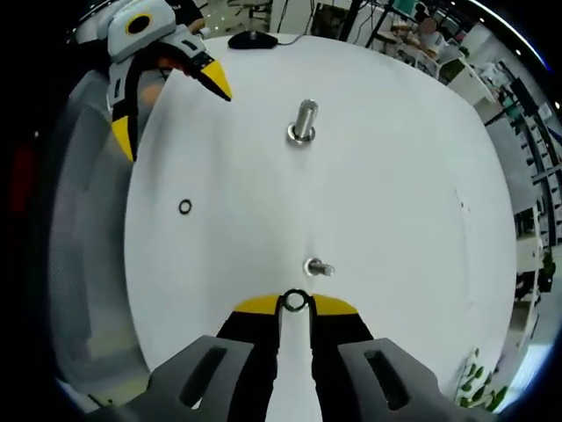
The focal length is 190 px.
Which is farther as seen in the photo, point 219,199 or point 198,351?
point 219,199

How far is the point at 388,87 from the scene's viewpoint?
296 millimetres

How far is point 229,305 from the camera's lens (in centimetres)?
18.1

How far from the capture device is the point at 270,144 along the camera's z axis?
0.23m

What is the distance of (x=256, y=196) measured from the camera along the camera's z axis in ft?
0.69

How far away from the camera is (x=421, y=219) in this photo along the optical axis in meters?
0.23

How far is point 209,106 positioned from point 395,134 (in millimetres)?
307

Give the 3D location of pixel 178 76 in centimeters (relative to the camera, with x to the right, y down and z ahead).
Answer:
(-21.7, -27.7, 24.5)

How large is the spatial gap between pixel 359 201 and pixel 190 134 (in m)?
0.24

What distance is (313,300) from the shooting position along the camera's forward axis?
0.10 metres

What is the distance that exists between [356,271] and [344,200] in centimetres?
8.7

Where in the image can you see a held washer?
(295, 301)

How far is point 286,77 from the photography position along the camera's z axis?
261mm

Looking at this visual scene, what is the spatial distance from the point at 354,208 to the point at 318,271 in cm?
9.8

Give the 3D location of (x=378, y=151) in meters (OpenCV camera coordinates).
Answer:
(0.136, -0.095, 0.246)

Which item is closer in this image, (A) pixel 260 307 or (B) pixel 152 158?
(A) pixel 260 307

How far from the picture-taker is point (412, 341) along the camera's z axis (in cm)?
18.9

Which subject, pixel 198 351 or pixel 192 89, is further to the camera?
pixel 192 89
